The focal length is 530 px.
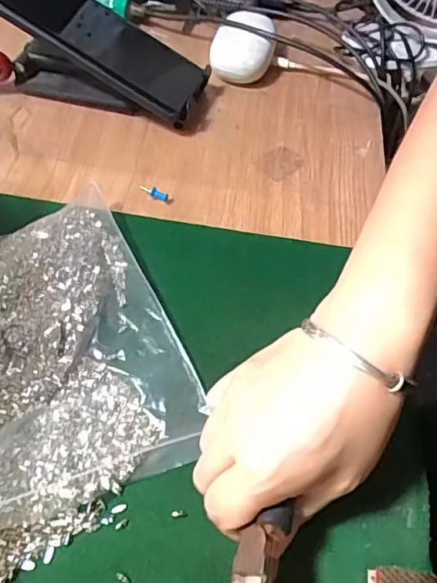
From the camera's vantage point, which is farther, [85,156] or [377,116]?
[377,116]

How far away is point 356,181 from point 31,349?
10.54 inches

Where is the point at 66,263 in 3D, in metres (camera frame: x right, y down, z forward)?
(-0.092, -0.017, 0.323)

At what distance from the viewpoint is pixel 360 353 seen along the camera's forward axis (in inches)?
8.45

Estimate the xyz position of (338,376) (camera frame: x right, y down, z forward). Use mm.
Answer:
(48, 34, 212)

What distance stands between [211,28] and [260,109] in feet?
0.406

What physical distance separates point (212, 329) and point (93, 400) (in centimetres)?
8.2

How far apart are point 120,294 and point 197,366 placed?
69 millimetres

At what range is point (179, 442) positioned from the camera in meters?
0.277

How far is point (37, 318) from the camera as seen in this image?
29.8cm

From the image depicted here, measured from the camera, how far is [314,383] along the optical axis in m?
0.216

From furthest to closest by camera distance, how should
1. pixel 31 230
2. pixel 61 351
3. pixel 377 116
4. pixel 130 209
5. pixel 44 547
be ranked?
pixel 377 116
pixel 130 209
pixel 31 230
pixel 61 351
pixel 44 547

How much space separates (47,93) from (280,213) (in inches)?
8.93

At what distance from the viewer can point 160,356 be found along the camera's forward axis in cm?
30.5

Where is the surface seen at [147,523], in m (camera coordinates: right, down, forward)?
(-0.034, 0.111, 0.257)

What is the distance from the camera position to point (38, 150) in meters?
0.412

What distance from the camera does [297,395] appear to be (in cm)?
21.8

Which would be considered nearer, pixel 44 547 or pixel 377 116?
pixel 44 547

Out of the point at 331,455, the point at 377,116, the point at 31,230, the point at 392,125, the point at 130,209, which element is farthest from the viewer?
the point at 392,125

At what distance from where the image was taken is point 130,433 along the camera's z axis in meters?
0.278

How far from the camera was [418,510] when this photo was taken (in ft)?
0.865

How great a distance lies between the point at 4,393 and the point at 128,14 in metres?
0.402

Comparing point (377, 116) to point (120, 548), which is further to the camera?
point (377, 116)
